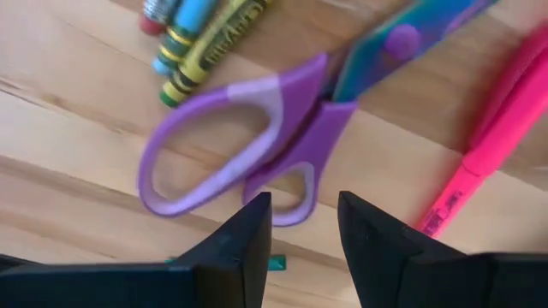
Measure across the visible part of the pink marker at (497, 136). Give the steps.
True size ≈ 1.7 cm
Edge pixels: (477, 124), (516, 147)
Size in the image = sqrt((516 - 477)^2 + (147 - 124)^2) = 45 px
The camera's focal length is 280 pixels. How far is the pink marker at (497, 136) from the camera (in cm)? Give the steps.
Depth = focal length * true size / size in the image = 280 * 1.7 / 45 = 10.6 cm
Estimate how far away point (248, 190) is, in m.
0.129
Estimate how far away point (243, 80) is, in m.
0.103
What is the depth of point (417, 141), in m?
0.114
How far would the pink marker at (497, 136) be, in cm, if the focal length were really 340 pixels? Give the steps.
Depth = focal length * true size / size in the image = 340 * 1.7 / 45 = 12.8 cm
